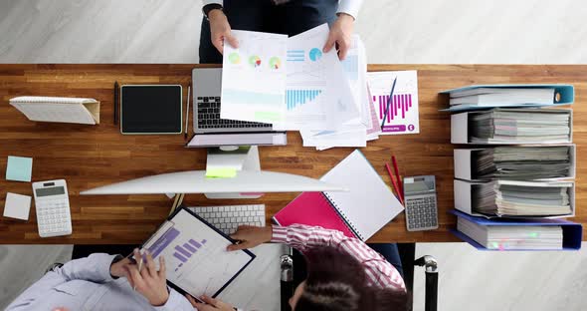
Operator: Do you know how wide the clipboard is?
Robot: ~23.8 centimeters
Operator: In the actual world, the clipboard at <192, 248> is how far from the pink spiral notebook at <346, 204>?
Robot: ~42.3 centimeters
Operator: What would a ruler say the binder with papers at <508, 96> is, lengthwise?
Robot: ~31.4 centimeters
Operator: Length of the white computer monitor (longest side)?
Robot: ~54.0 centimeters
